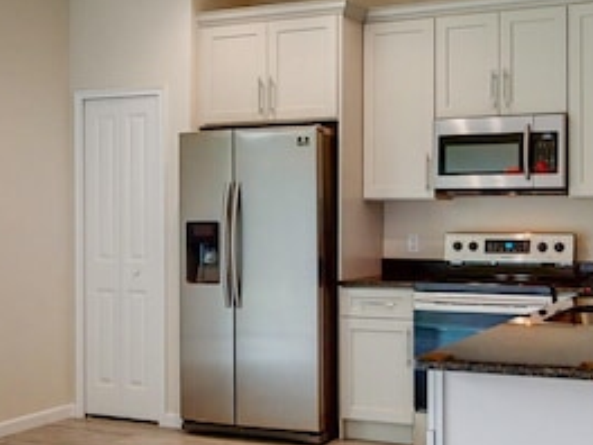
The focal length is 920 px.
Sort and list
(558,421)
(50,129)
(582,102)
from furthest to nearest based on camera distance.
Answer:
(50,129) → (582,102) → (558,421)

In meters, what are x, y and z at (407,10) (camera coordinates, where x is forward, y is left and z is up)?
(5.24, -0.64, 1.22)

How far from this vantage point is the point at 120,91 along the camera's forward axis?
5.72m

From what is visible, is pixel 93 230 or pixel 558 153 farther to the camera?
pixel 93 230

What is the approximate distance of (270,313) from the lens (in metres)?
5.13

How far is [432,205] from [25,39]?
2.65 meters

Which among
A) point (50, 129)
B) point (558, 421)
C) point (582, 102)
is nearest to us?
point (558, 421)

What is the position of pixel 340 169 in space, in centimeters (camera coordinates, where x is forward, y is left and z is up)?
(518, -25, 30)

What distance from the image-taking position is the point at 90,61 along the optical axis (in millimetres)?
5826

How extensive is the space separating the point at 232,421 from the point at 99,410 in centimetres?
106

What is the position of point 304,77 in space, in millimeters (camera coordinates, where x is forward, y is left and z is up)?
(5269, -48, 835)

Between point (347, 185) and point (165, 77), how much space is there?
4.36 feet

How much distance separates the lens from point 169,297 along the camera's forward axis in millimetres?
5549

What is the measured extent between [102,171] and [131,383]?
1.33 m

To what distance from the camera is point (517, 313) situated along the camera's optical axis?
4689 millimetres

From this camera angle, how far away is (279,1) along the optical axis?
19.7 feet

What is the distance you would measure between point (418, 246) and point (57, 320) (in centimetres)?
229

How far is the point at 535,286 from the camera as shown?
4.66 meters

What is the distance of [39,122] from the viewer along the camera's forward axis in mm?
5669

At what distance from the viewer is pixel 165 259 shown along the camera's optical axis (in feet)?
18.3

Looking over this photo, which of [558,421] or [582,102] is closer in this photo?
[558,421]

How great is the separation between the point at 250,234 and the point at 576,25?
2112mm
